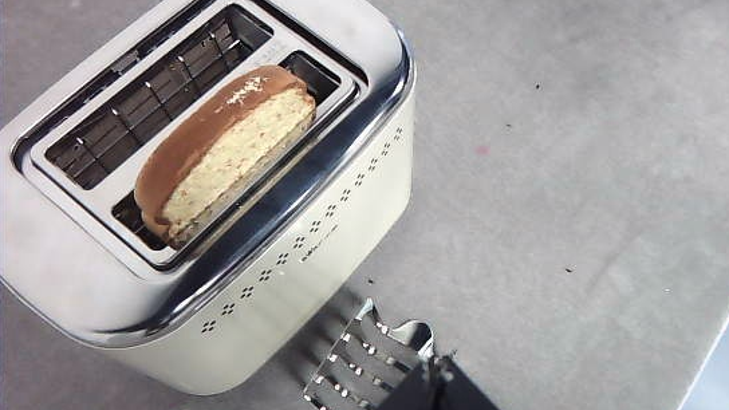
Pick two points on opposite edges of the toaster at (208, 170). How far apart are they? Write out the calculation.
True size ≈ 25.0 cm
Edges: (53, 326), (373, 6)
Size in the image = √((373 − 53)² + (326 − 6)²) = 453 px
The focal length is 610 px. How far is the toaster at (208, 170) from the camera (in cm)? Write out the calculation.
Distance = focal length × true size ÷ size in the image = 610 × 25.0 ÷ 453 = 33.7 cm
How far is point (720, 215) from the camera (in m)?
0.534
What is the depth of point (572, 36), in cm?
60.1
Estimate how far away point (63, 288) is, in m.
0.301
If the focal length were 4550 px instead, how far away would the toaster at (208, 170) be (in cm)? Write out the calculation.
Distance = focal length × true size ÷ size in the image = 4550 × 25.0 ÷ 453 = 251.1 cm
